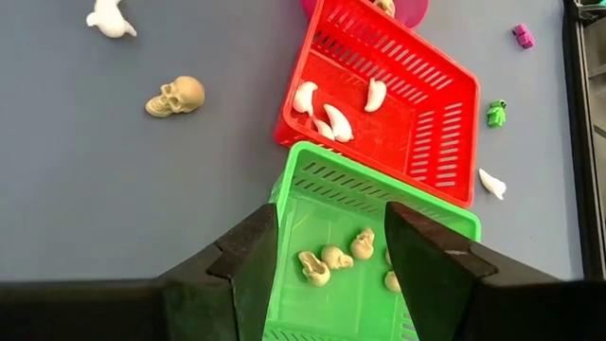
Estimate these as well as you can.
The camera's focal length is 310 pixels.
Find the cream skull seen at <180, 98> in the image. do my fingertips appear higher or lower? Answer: The fingertips are lower in the image.
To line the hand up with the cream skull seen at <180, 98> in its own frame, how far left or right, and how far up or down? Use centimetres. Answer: Move 8.3 centimetres left and 3.3 centimetres up.
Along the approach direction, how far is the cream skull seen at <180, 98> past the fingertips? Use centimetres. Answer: 8.7 centimetres more.
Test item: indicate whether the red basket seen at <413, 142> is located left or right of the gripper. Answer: Right, judging by the image.
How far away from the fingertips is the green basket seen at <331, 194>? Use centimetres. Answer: 10.2 centimetres away.
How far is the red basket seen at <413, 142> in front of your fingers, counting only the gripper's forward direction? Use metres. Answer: Around 0.170 metres forward.
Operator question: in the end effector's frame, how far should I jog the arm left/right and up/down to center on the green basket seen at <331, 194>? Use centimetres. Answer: Move 0.9 centimetres right and 3.3 centimetres down.
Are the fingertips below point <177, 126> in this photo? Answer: Yes.
